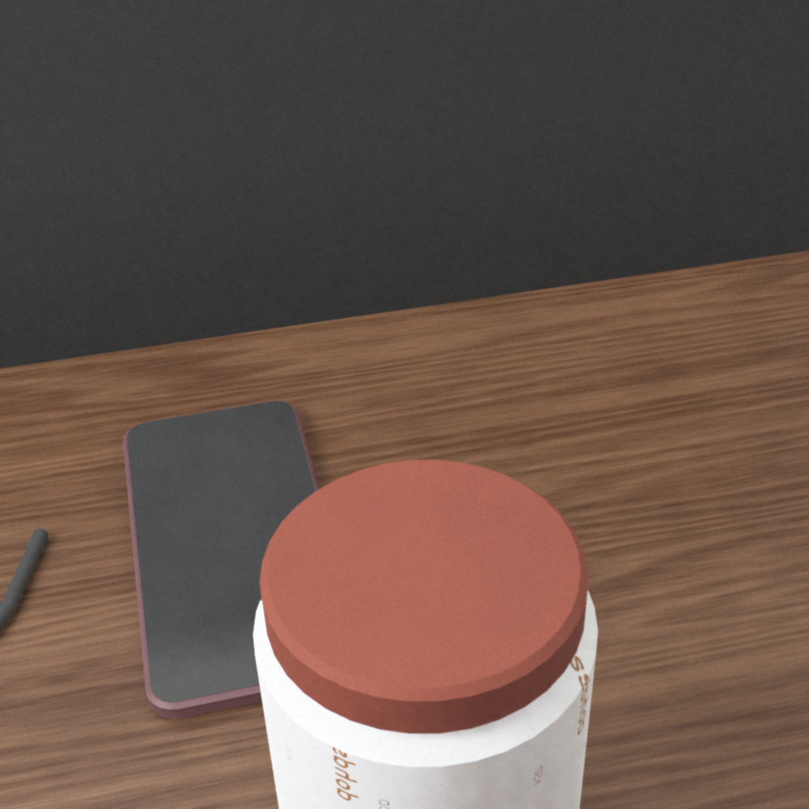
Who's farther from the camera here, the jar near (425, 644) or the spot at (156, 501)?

the spot at (156, 501)

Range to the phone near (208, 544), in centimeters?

around 48.7 centimeters

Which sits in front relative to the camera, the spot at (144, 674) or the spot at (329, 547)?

the spot at (329, 547)

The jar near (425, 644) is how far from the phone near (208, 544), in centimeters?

around 23.4 centimeters

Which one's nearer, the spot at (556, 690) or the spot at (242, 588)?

the spot at (556, 690)

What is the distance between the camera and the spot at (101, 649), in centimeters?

around 45.8 centimeters

